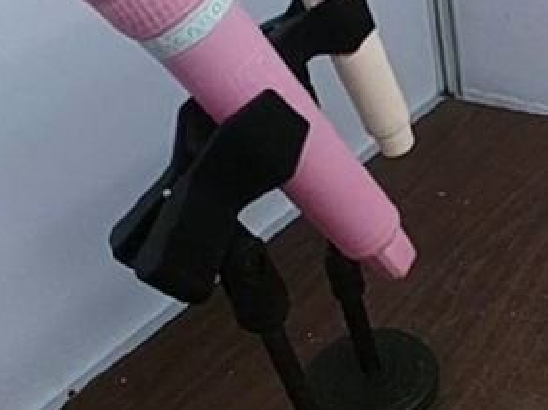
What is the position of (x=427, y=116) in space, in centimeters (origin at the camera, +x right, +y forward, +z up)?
(21.7, 89.1, 12.5)

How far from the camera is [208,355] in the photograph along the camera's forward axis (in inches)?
24.08

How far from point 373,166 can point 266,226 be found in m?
0.162

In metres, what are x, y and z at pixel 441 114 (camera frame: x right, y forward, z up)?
(0.236, 0.888, 0.128)

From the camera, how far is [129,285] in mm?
667

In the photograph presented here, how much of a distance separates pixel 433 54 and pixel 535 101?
6.71 inches

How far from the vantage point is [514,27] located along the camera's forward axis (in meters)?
0.851

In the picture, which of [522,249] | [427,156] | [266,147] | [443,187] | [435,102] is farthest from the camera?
[435,102]

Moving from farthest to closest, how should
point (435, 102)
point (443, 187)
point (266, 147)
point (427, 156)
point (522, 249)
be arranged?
1. point (435, 102)
2. point (427, 156)
3. point (443, 187)
4. point (522, 249)
5. point (266, 147)

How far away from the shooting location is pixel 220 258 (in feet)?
0.750

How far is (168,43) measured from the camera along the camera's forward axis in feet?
0.670

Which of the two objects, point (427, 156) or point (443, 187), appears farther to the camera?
point (427, 156)

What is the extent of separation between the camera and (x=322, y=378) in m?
0.532

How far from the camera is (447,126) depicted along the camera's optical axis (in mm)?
851

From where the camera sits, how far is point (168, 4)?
0.634ft

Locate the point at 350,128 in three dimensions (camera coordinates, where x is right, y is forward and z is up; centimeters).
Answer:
(10.1, 84.3, 10.1)

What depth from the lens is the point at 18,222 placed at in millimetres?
566

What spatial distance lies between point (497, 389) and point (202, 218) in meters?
0.360

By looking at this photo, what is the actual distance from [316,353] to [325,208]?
0.341m

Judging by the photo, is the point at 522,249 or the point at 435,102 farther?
the point at 435,102

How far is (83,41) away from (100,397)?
0.327 m

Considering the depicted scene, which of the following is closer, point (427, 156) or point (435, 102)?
point (427, 156)

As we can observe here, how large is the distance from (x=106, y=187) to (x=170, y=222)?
0.424 meters
